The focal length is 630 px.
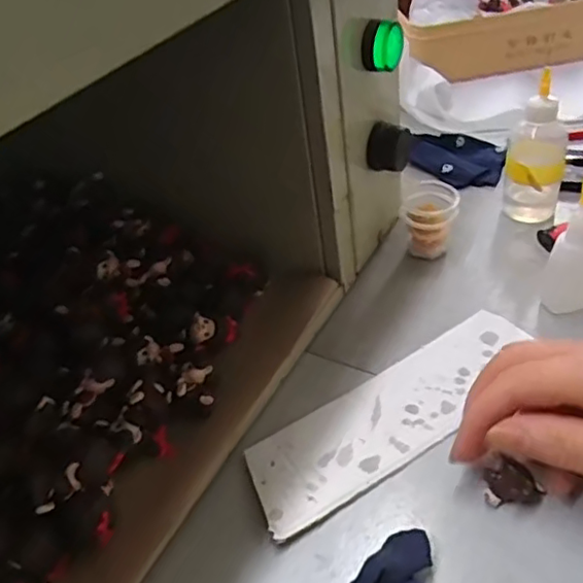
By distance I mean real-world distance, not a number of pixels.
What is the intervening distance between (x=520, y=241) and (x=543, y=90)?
104 mm

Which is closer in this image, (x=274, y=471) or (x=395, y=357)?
(x=274, y=471)

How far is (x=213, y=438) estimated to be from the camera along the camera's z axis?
1.104 feet

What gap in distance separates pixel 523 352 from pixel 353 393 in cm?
10.1

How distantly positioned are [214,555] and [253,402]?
0.09 meters

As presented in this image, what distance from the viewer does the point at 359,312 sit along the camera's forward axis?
0.42 meters

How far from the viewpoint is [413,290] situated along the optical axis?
0.43m

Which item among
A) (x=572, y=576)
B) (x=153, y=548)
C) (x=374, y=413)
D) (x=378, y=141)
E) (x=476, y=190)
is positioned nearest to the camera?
(x=572, y=576)

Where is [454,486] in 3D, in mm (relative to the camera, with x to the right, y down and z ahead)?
(80, 96, 312)

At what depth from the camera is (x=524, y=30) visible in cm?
61.4

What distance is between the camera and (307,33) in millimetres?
314

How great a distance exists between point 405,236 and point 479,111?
0.23 metres

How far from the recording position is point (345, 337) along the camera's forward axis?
1.310 ft

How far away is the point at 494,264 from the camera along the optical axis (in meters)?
0.43

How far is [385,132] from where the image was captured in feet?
1.31

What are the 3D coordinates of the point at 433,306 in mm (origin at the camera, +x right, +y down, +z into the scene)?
(92, 10, 411)

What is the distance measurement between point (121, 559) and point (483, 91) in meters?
0.54

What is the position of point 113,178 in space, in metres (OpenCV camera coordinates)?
(-0.127, -0.081, 0.455)

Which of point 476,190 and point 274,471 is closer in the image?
point 274,471

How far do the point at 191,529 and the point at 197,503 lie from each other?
0.01 metres

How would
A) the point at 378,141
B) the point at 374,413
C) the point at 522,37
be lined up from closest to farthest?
1. the point at 374,413
2. the point at 378,141
3. the point at 522,37

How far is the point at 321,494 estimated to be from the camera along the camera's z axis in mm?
311

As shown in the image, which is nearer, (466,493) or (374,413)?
(466,493)
